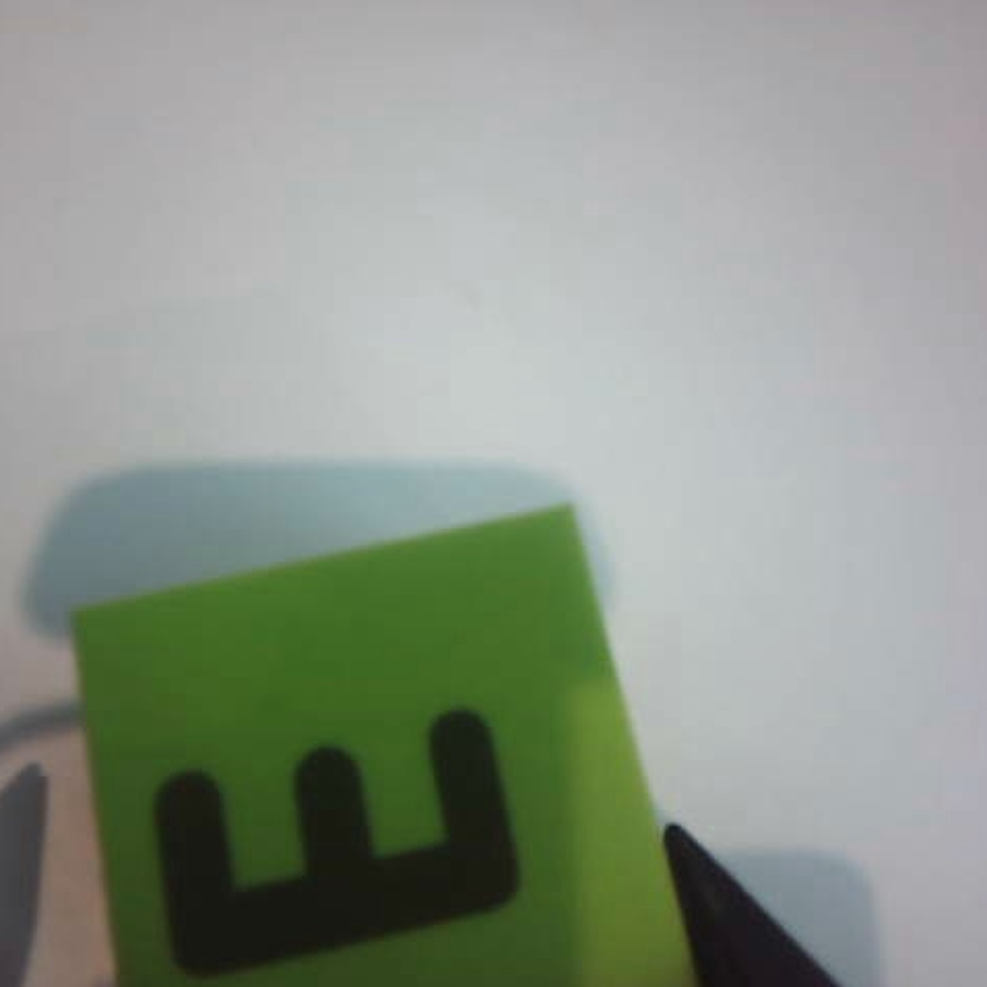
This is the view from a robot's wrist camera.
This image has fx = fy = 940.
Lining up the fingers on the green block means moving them 0.6 centimeters right and 1.5 centimeters up.
